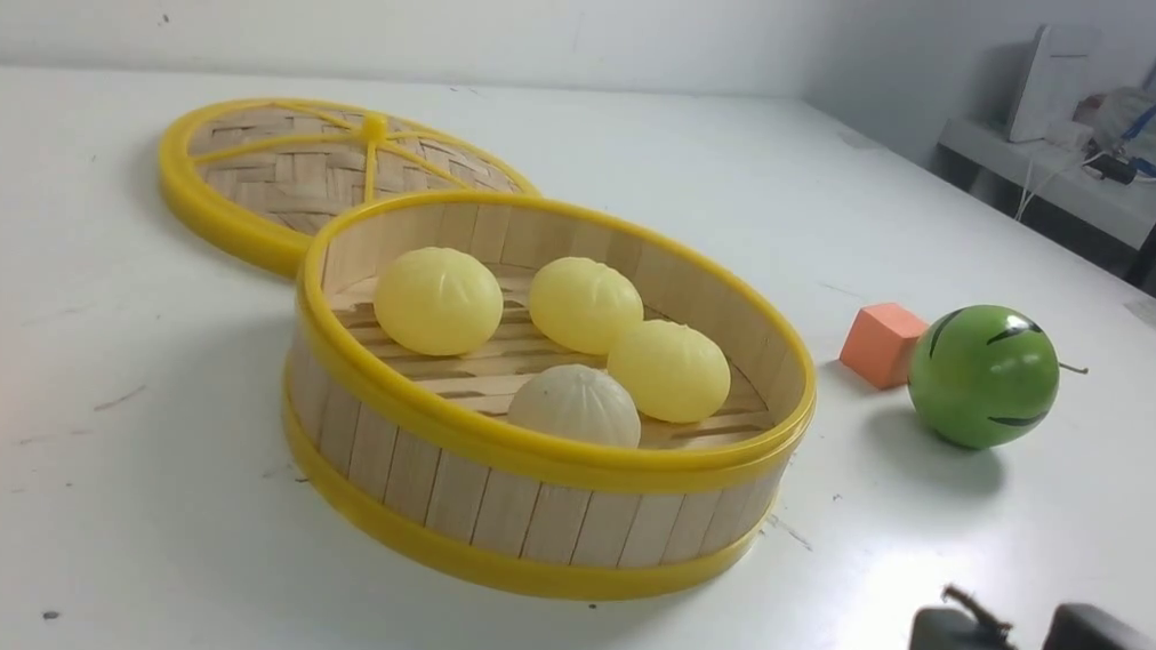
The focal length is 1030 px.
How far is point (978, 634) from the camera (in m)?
0.106
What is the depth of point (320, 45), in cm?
75.5
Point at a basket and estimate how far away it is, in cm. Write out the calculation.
Location: (531, 512)
Edge pixels: (296, 329), (783, 468)
Apparent size = sqrt((783 - 296)^2 + (468 - 329)^2) = 506 px
True size ≈ 19.5 cm
Depth = focal length * true size / apparent size = 1030 * 19.5 / 506 = 39.7 cm
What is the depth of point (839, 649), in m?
0.405
